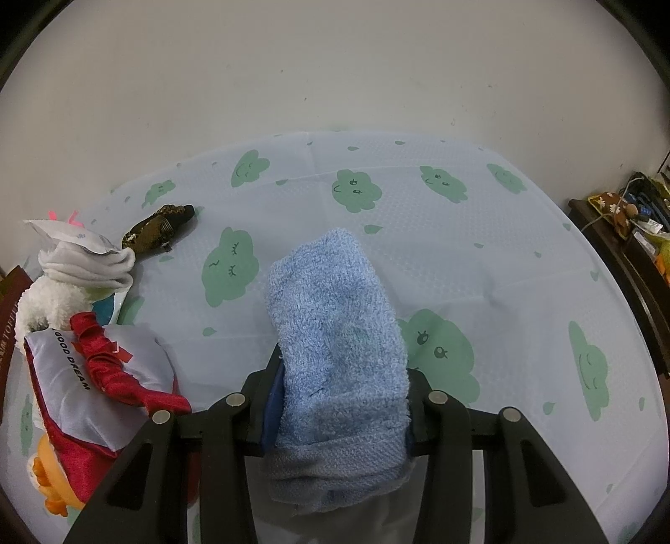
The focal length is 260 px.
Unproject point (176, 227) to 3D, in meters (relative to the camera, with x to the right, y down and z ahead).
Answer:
(-0.137, -0.049, 0.191)

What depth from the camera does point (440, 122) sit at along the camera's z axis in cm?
30.1

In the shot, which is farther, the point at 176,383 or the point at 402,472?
the point at 176,383

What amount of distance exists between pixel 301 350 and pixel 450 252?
5.09 inches

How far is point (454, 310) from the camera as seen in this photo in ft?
0.450

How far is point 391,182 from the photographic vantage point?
0.751 feet

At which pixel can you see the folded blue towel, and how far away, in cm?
(335, 318), 9.7 cm

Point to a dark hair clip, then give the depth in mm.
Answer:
(161,228), 181 mm

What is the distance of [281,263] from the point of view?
0.119 meters

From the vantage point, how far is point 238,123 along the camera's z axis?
282 mm

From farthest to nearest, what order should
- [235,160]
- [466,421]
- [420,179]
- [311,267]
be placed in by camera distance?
[235,160]
[420,179]
[311,267]
[466,421]

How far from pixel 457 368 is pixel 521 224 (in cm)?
16.3

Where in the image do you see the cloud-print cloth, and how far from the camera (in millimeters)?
(482, 251), 168 millimeters

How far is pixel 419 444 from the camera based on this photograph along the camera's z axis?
61 millimetres

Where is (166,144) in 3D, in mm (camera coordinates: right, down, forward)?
(-245, -203, 278)

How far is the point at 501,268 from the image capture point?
0.511 ft

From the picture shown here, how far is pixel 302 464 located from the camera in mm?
69

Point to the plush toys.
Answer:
(55, 301)

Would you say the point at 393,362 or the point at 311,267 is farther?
the point at 311,267

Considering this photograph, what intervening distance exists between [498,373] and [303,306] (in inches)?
4.20

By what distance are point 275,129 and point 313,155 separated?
0.285ft
